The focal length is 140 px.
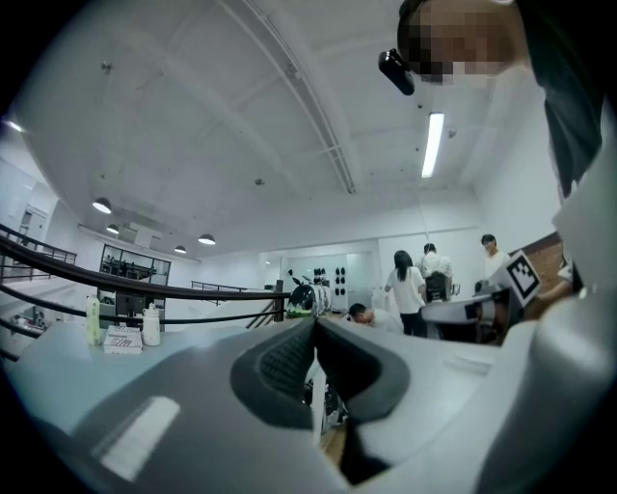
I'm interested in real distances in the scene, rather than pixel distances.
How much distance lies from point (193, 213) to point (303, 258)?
469.4cm

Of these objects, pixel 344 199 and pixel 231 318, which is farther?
pixel 344 199

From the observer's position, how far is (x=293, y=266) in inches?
240.47

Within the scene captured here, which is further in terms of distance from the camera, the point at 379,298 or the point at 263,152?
the point at 379,298

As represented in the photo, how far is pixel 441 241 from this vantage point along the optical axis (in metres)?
2.491

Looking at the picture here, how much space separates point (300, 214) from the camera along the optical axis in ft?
13.433

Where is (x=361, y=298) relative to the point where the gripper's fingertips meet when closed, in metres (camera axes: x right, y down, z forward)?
(1.693, 1.836, 4.731)

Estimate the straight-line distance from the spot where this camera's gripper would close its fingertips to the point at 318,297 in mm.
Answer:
1938

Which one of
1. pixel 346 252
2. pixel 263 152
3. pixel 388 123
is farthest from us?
pixel 346 252

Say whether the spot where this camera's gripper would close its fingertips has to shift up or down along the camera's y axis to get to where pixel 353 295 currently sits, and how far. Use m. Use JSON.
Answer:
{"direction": "down", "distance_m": 1.756}

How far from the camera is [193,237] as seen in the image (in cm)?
598.3

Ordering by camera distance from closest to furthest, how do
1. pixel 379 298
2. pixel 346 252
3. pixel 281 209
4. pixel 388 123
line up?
1. pixel 388 123
2. pixel 379 298
3. pixel 281 209
4. pixel 346 252

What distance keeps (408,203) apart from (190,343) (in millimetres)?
4009

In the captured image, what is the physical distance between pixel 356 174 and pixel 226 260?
559.9cm

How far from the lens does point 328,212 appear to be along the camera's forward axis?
12.319ft

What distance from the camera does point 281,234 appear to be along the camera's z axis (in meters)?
4.197

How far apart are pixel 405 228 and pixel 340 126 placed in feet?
7.843

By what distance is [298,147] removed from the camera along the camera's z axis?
255.9 cm

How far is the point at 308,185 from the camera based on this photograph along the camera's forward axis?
369.2 centimetres

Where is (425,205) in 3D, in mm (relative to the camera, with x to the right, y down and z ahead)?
(2538, -890, 2741)

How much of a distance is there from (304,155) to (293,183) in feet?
2.938

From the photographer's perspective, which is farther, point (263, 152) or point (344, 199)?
point (344, 199)

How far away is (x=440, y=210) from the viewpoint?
2.569m

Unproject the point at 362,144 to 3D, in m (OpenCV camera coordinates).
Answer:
(0.924, -1.877, 2.298)

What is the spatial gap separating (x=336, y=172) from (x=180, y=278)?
8.304m

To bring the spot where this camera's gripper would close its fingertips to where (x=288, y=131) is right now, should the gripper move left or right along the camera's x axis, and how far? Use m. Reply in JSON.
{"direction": "left", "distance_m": 0.447}

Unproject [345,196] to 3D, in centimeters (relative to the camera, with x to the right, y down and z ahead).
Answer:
(85.5, -129.0, 365.6)
